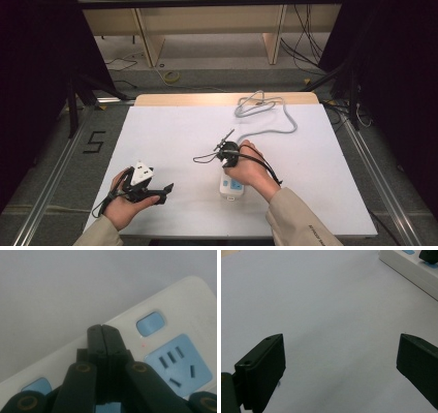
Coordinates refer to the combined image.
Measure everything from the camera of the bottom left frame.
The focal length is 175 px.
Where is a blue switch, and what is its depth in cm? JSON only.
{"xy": [149, 323], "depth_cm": 11.4}
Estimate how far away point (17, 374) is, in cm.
10.9
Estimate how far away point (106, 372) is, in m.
0.077
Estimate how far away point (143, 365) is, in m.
0.072
